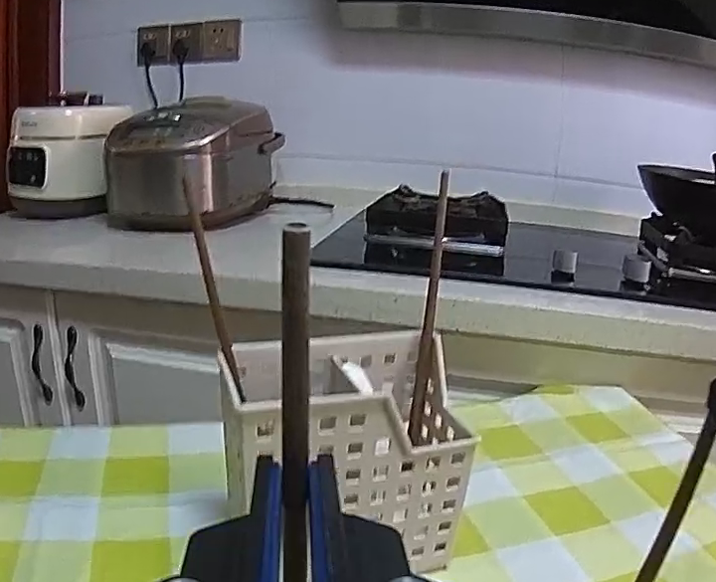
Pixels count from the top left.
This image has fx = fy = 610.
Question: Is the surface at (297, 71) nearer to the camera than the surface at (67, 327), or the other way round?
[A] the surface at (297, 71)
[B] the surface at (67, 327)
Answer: [B] the surface at (67, 327)

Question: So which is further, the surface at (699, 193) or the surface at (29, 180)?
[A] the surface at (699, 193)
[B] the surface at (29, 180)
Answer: [B] the surface at (29, 180)

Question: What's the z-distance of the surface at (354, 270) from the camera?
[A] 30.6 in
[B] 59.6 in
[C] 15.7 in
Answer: [A] 30.6 in

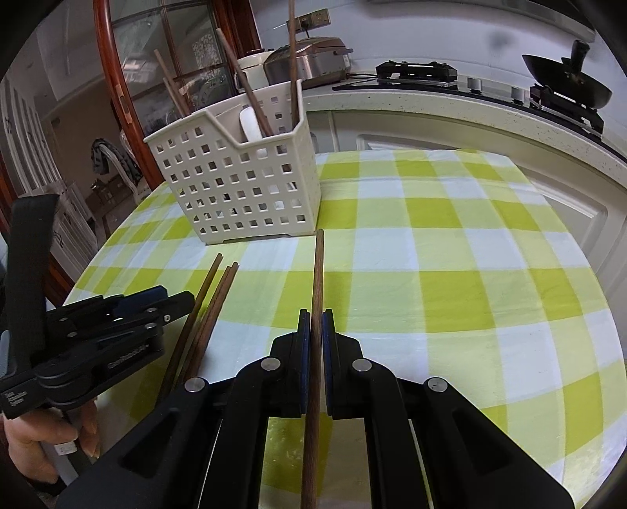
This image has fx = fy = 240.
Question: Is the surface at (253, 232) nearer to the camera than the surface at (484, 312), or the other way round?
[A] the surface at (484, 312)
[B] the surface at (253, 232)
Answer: [A] the surface at (484, 312)

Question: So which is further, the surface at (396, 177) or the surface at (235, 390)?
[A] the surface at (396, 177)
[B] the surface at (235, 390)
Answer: [A] the surface at (396, 177)

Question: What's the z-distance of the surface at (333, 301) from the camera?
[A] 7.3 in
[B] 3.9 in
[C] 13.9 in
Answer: [A] 7.3 in

